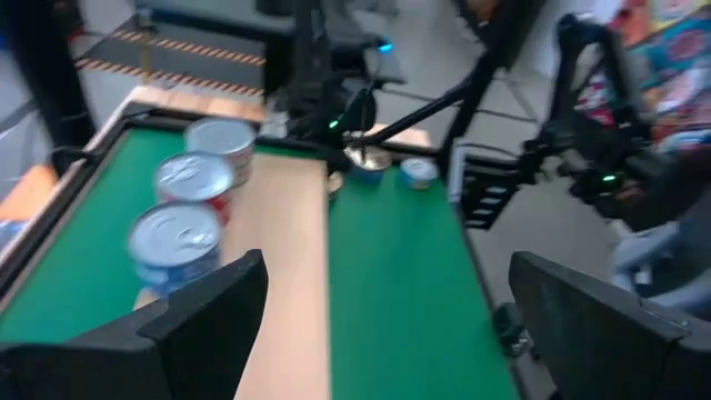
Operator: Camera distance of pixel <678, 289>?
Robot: 46.2 in
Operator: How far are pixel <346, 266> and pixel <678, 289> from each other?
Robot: 48.0 in
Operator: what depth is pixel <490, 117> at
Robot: 121.0 in
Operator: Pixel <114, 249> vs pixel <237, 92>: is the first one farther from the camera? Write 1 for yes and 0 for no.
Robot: 0
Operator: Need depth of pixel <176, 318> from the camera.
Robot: 2.6 in
